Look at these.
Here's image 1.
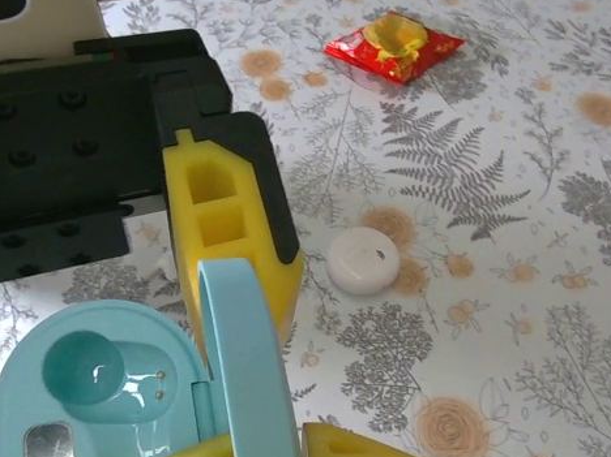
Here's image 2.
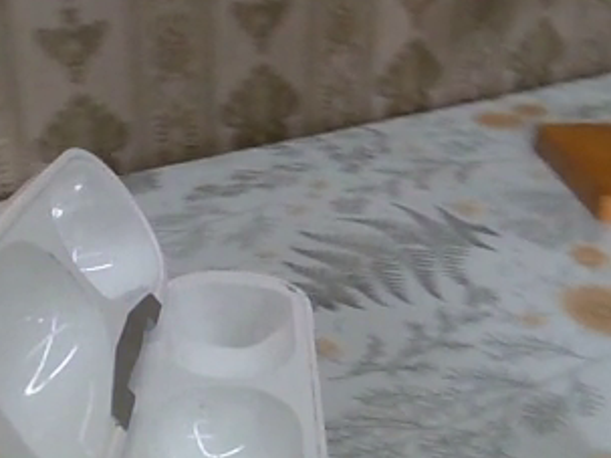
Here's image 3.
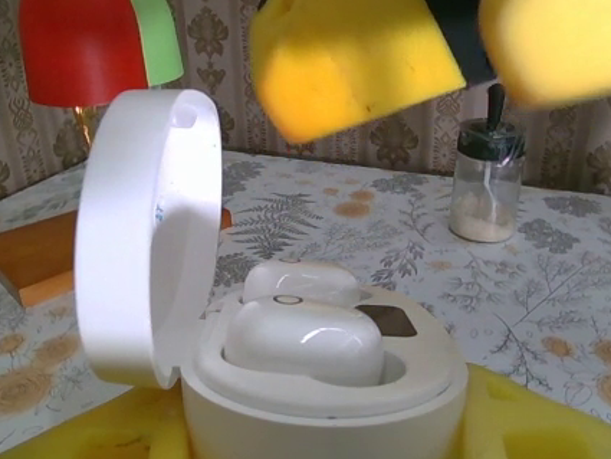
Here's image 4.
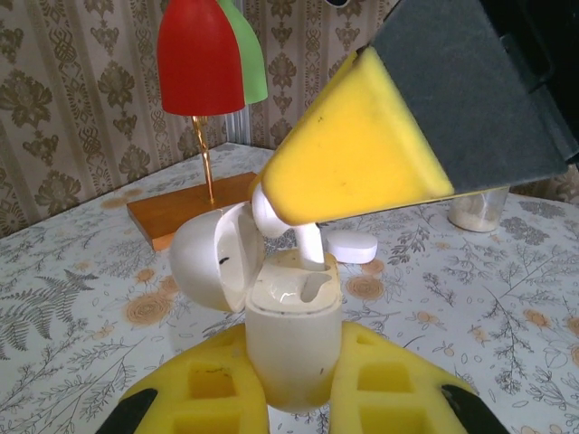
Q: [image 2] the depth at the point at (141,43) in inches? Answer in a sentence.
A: I'd estimate 21.0 in.
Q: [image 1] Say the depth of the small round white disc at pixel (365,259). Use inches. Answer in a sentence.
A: It's about 13.4 in away.
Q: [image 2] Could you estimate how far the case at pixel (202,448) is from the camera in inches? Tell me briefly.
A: Roughly 2.8 in.
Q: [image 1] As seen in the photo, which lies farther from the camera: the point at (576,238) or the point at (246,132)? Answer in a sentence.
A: The more distant is the point at (576,238).
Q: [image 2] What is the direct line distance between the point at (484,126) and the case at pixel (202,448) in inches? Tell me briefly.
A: Around 23.9 in, point to point.
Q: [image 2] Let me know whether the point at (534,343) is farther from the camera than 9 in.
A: yes
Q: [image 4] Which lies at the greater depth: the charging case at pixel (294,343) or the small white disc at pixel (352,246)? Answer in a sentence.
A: My answer is the small white disc.
